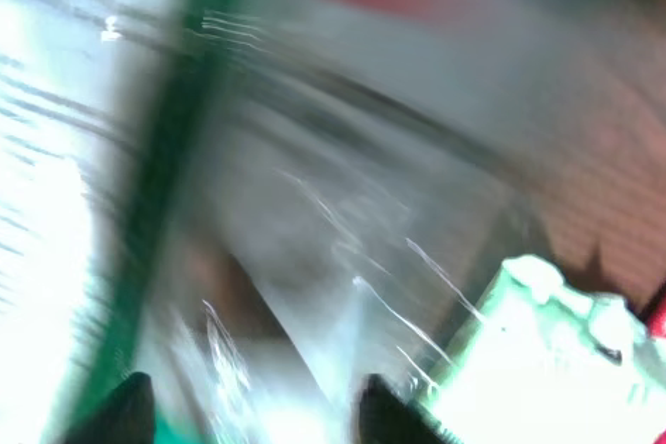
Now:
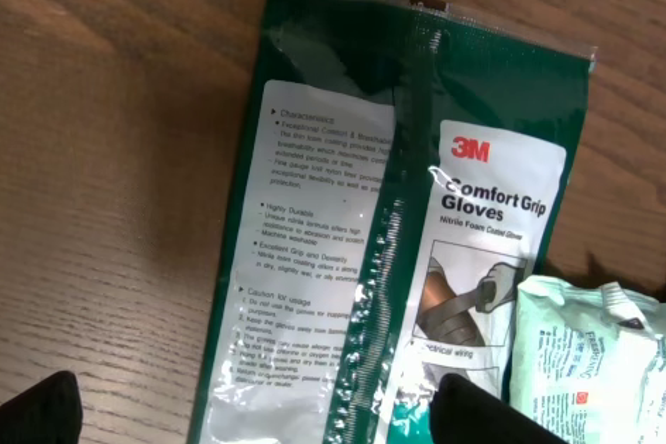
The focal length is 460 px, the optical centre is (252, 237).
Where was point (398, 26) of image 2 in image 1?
out of view
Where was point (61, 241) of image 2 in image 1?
out of view
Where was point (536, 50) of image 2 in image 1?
out of view
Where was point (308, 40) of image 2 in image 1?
out of view
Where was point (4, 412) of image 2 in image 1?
on the gripper
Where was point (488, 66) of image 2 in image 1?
out of view
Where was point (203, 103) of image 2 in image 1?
out of view
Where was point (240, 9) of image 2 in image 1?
out of view
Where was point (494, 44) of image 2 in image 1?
out of view
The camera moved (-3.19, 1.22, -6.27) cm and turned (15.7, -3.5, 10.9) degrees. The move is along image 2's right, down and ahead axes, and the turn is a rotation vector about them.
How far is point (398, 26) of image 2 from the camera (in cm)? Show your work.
In image 1: out of view, so can't triangulate
Estimated depth ≈ 17.9 cm
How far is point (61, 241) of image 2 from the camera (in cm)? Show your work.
In image 1: out of view, so can't triangulate
Estimated depth ≈ 18.0 cm
